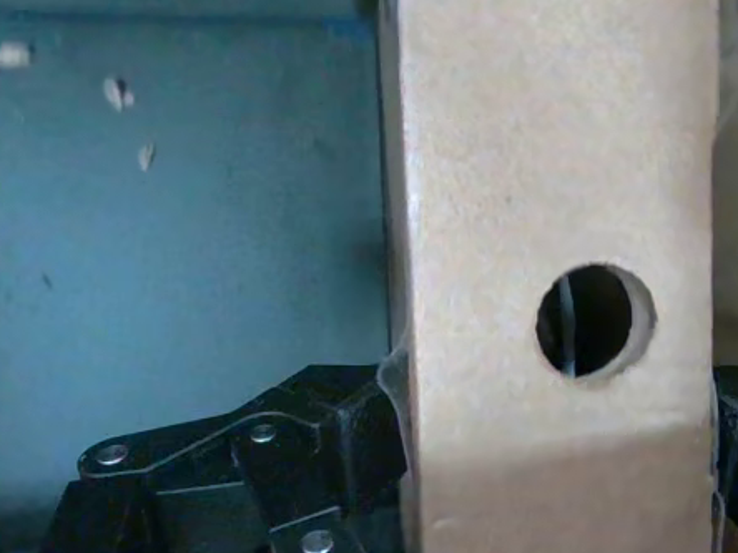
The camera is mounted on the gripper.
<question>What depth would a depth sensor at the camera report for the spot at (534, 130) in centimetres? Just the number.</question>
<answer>11.1</answer>
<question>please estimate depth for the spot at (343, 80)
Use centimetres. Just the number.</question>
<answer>24.7</answer>
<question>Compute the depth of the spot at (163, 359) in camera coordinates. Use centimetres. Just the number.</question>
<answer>25.5</answer>
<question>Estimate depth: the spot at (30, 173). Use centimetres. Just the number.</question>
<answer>24.5</answer>
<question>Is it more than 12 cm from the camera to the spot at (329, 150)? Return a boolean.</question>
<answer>True</answer>
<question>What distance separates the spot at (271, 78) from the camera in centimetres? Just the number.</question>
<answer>24.6</answer>
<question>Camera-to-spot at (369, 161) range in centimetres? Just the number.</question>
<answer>25.1</answer>
